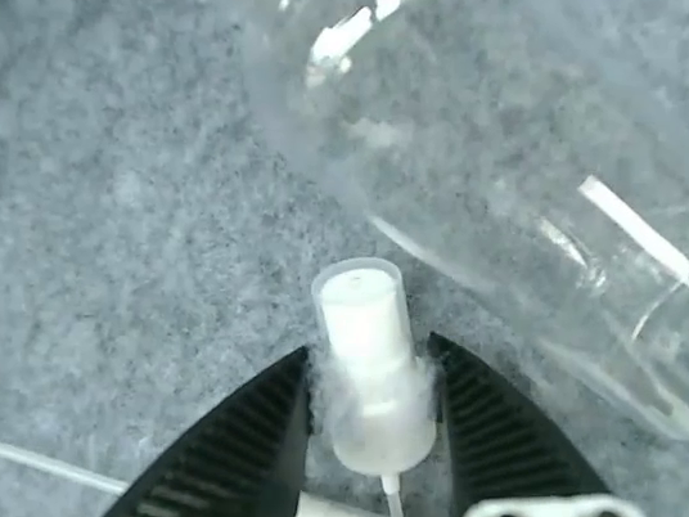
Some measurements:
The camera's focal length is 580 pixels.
Give me the direct distance from the spot at (531, 491) to the spot at (136, 157). Answer in centimetres. Round it. Reply in plain English. -> The estimated distance from the spot at (136, 157) to the spot at (531, 491) is 10 cm.
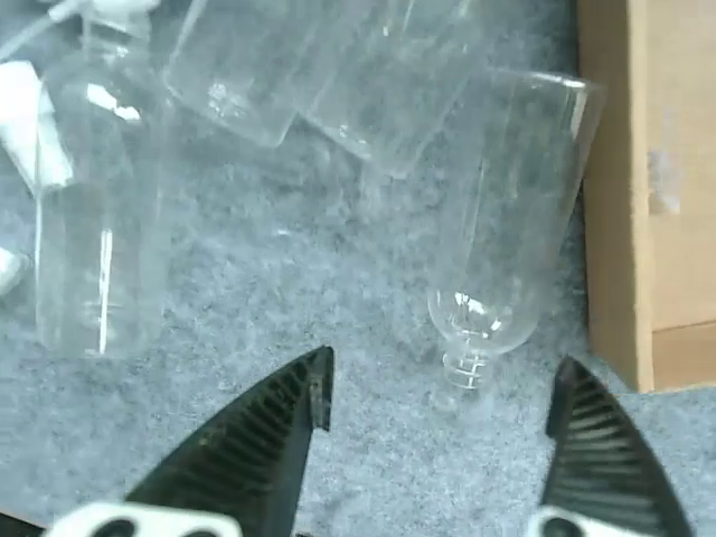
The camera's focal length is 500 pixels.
Give me the direct distance from the spot at (224, 305) to the bottle near (503, 201). Answer in centimetres. Round it. Reply in plain English. -> The estimated distance from the bottle near (503, 201) to the spot at (224, 305) is 12 cm.
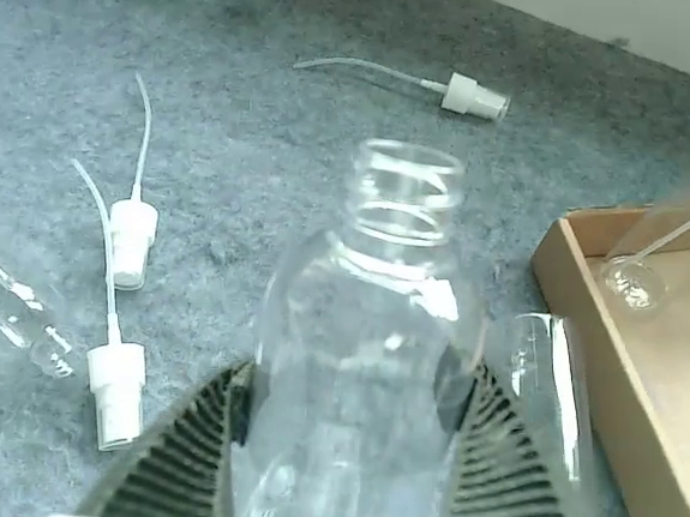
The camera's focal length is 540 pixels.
Give me the direct distance from the spot at (330, 167) to the spot at (286, 422). Answer in centimetres. Round it. Reply in plain English. -> The estimated distance from the spot at (286, 422) to the spot at (330, 167) is 24 cm.
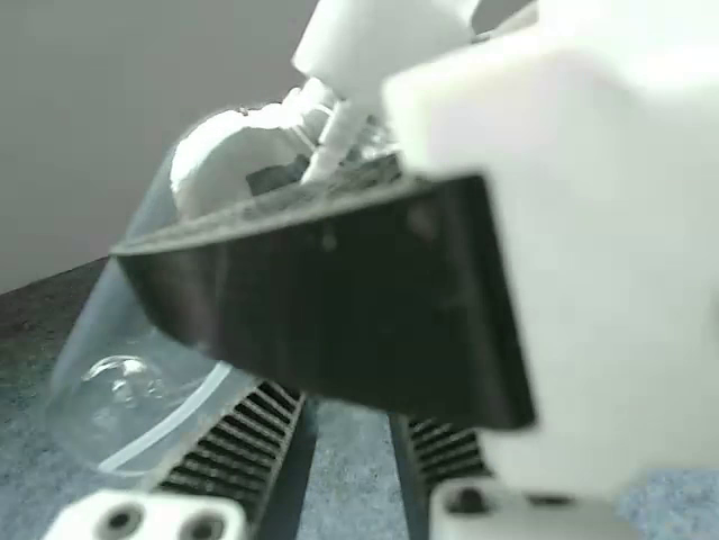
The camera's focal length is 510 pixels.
Give me the direct distance from the spot at (42, 452) to the spot at (82, 262). Answer in centimetres. Round it. Reply in plain English. -> The estimated distance from the spot at (82, 262) to the spot at (42, 452) is 21 cm.
